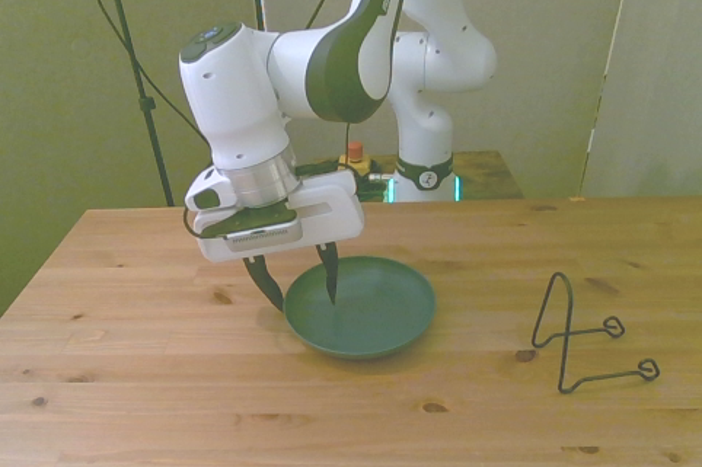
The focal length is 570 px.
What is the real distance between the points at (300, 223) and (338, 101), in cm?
15.5
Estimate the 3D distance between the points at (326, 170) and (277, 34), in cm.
15.9
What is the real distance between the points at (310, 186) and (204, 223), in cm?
13.6
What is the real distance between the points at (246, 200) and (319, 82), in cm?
15.0
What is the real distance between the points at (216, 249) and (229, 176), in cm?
11.8
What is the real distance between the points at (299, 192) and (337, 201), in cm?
4.4
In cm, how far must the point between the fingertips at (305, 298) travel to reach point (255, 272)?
7.7
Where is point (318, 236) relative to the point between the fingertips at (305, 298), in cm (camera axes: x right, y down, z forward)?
2.0, -8.1, -7.9
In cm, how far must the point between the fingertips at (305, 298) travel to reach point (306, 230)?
12.0
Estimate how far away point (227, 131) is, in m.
0.575
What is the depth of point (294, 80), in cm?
58.8
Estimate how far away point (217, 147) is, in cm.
59.6
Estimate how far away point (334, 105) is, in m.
0.574
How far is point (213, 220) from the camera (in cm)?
67.0
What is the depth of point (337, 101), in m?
0.571
